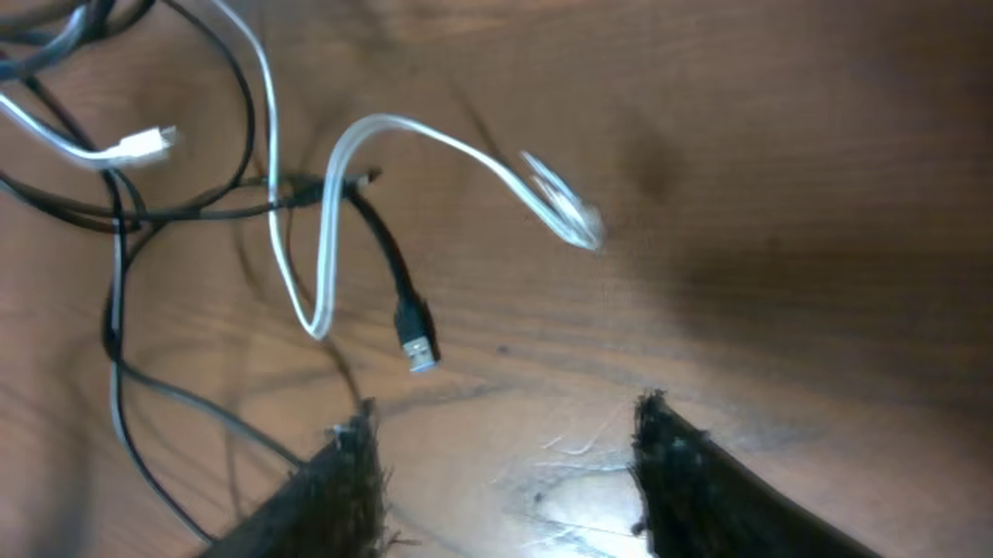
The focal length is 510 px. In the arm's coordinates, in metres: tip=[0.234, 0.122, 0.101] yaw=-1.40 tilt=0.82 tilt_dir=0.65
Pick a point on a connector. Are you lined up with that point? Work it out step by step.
Connector: pixel (415, 324)
Going straight down, the gripper lands at: (622, 440)
Gap right in the picture ≈ -0.094 m
Gap up in the picture ≈ 0.051 m
Picture right, in the arm's axes = (cos(yaw), sin(yaw)) = (cos(-1.40), sin(-1.40)) = (0.170, -0.985)
Picture up, in the arm's axes = (-sin(yaw), cos(yaw)) = (0.985, 0.170)
Move = gap right × picture right + gap up × picture up = -0.094 × (0.170, -0.985) + 0.051 × (0.985, 0.170) = (0.034, 0.101) m
New position = tip + move = (0.234, 0.122) + (0.034, 0.101) = (0.268, 0.223) m
Distance to move = √(0.034² + 0.101²) = 0.107 m
Lined up (within 0.02 m)? 0.107 ≥ 0.02, so no
